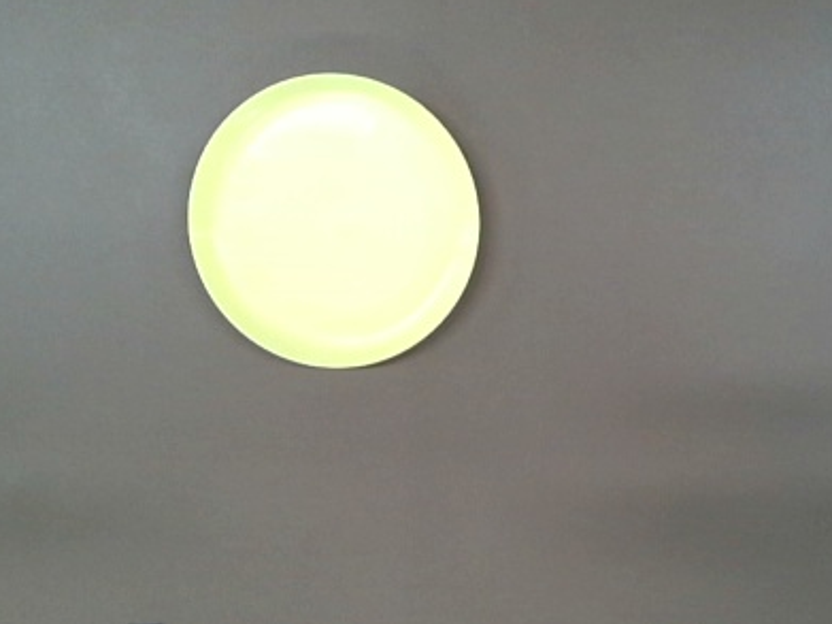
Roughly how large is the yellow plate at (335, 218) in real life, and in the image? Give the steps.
Physical size ≈ 18.6 cm
Edges: (334, 73), (334, 367)
Size in the image = 367 − 73 = 294 px
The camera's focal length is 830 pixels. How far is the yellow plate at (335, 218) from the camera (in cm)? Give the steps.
Depth = focal length × physical size ÷ size in the image = 830 × 18.6 ÷ 294 = 52.5 cm
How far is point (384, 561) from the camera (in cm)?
57.4
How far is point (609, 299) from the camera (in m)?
0.546
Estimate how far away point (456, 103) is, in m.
0.528
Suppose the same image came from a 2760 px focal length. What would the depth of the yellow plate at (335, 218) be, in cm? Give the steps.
Depth = focal length × physical size ÷ size in the image = 2760 × 18.6 ÷ 294 = 174.6 cm
